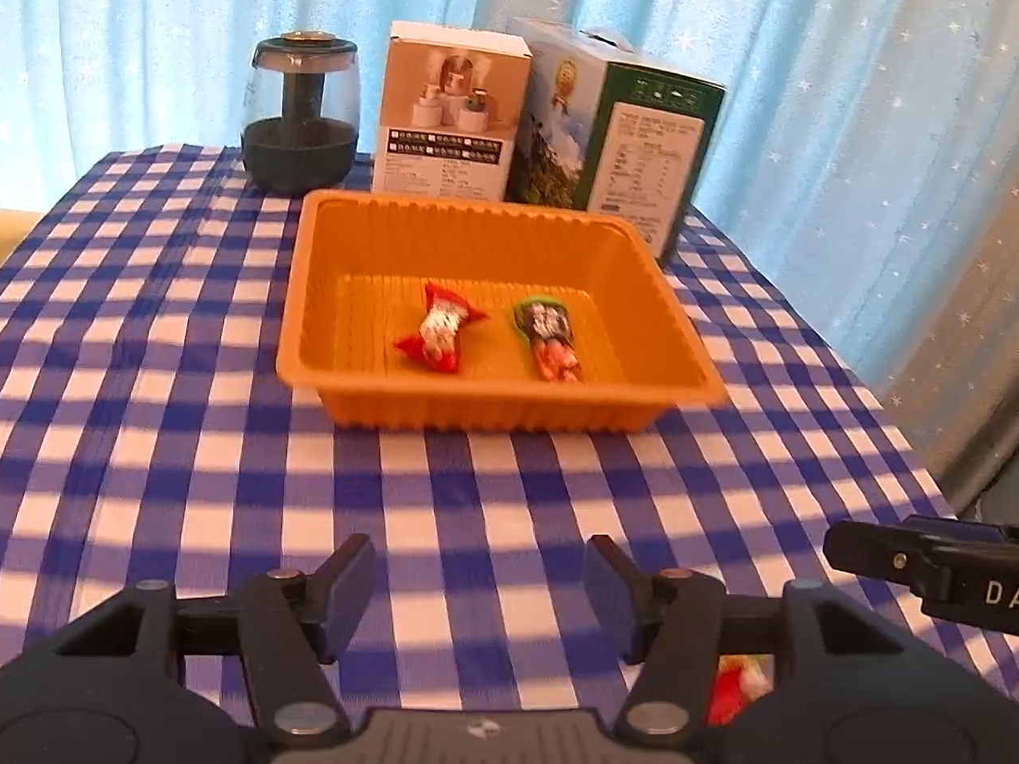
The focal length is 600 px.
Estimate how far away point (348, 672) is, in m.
0.258
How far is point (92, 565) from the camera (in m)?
0.261
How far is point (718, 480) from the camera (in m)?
0.394
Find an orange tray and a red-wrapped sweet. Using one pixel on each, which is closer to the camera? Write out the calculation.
Orange tray: pixel (366, 253), depth ~ 46.6 cm
Red-wrapped sweet: pixel (433, 343), depth ~ 40.4 cm
Compare the depths: 40.4 < 46.6
Closer: red-wrapped sweet
